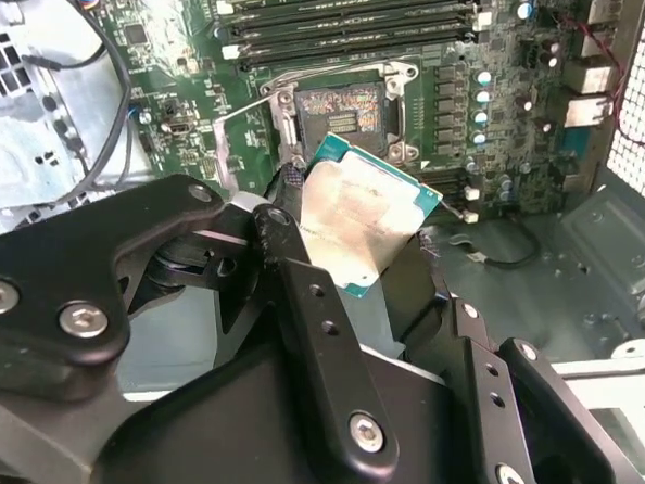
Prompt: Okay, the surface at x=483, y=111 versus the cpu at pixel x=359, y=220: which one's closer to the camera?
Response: The cpu at pixel x=359, y=220

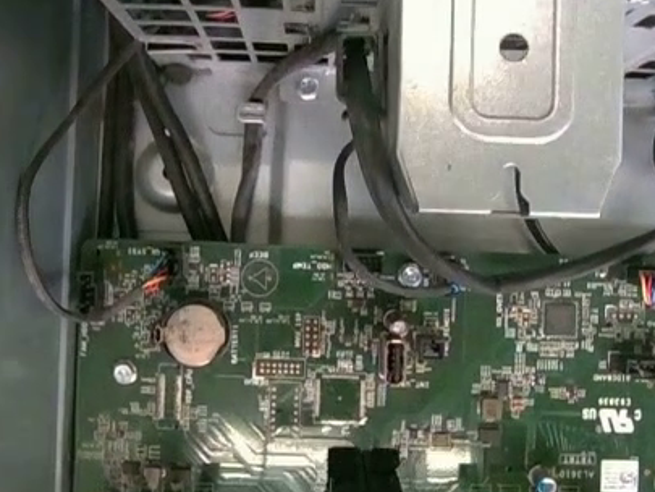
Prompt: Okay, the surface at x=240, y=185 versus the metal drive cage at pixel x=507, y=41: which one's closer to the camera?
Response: The metal drive cage at pixel x=507, y=41

